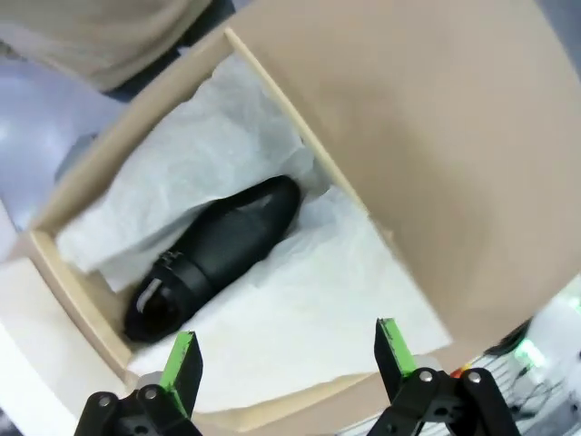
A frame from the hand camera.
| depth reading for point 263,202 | 26.4 centimeters |
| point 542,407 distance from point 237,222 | 71.5 centimeters |
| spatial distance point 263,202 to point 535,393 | 65.6 centimeters |
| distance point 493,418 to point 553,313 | 41.2 centimeters |
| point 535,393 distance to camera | 46.2 centimeters |
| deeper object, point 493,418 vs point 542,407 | Point 542,407 |
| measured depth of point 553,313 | 33.1 centimeters |
